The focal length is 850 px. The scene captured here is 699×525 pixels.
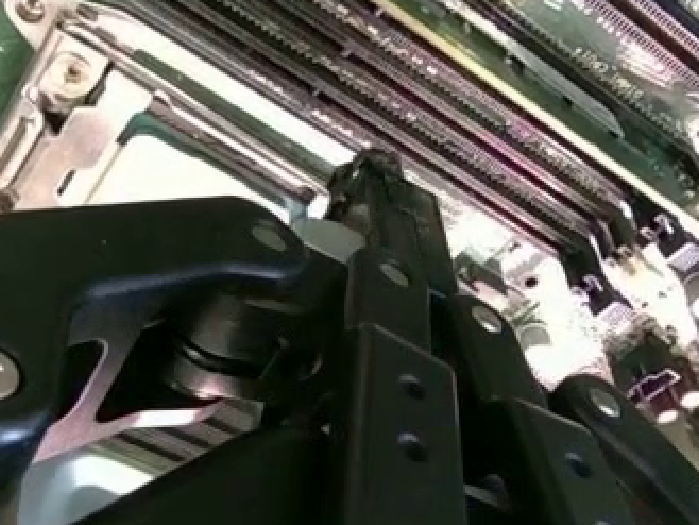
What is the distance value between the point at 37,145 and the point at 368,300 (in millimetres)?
97

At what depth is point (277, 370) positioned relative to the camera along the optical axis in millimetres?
115

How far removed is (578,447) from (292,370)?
0.127 feet

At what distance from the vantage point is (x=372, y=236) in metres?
0.139

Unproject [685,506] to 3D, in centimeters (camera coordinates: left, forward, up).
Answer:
(-4.2, 10.6, -3.1)

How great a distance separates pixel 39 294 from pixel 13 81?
10.3 centimetres

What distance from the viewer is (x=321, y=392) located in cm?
10.1

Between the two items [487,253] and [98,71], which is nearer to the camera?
[98,71]

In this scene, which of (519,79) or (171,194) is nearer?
(519,79)

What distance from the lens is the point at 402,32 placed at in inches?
6.32

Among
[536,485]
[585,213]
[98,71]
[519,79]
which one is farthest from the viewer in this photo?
[585,213]

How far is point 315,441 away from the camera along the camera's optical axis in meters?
0.089

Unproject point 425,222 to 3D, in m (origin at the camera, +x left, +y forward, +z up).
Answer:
(-0.014, 0.151, 0.007)

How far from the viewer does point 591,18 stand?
163 mm

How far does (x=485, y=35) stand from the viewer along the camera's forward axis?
14.5 cm

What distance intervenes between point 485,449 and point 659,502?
24mm

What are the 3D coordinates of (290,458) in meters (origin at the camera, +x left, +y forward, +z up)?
(0.006, 0.085, -0.020)

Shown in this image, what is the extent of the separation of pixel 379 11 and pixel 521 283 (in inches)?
3.19

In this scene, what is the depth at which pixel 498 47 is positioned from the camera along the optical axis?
146mm

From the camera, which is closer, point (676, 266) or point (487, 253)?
point (676, 266)

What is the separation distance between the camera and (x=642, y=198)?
0.600ft

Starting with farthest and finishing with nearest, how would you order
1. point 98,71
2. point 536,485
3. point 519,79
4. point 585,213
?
1. point 585,213
2. point 98,71
3. point 519,79
4. point 536,485

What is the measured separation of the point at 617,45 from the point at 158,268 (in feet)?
0.358
